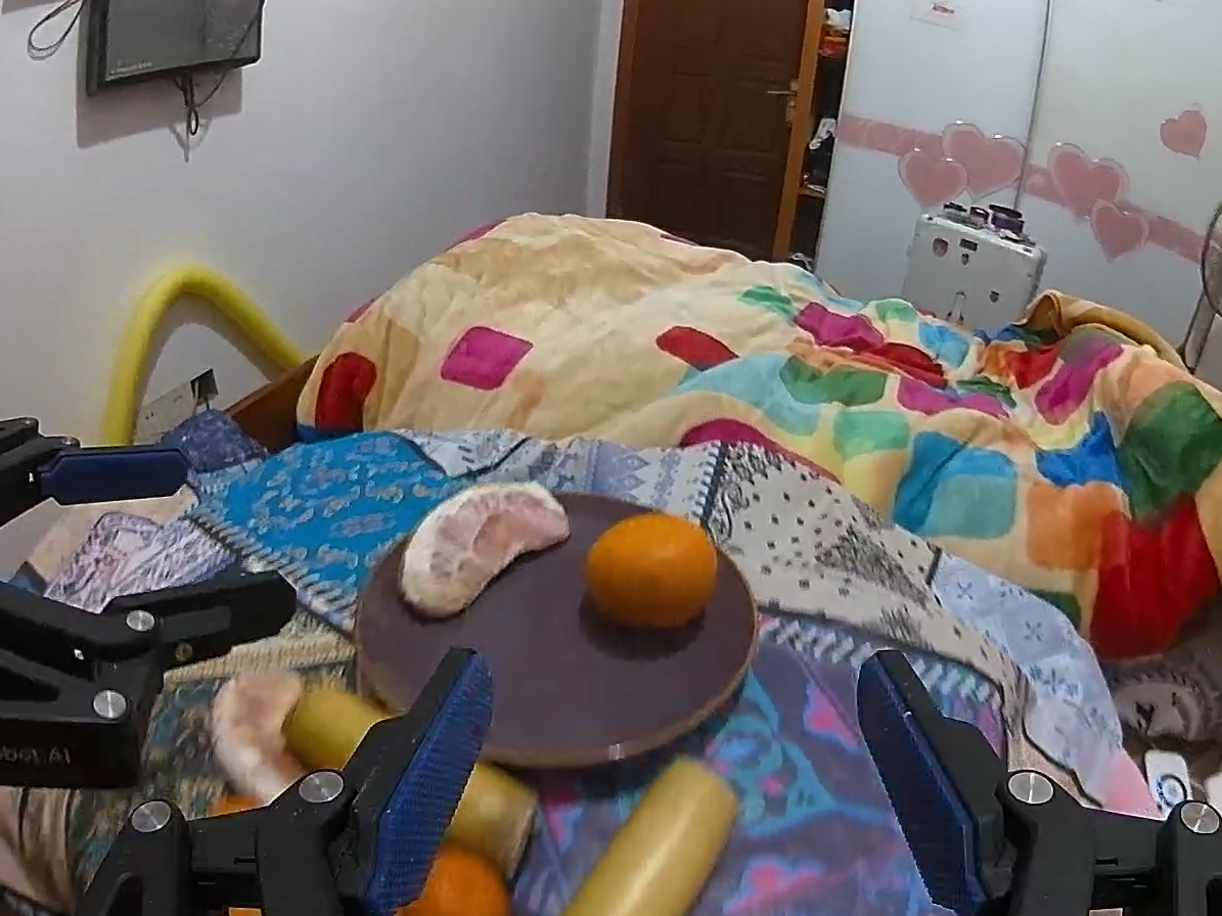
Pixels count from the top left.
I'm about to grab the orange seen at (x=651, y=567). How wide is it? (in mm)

63 millimetres.

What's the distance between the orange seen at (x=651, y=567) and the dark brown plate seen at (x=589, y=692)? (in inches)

2.5 inches.

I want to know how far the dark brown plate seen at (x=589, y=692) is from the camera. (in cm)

27.1 centimetres.

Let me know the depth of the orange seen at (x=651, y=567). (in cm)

28.6 centimetres.

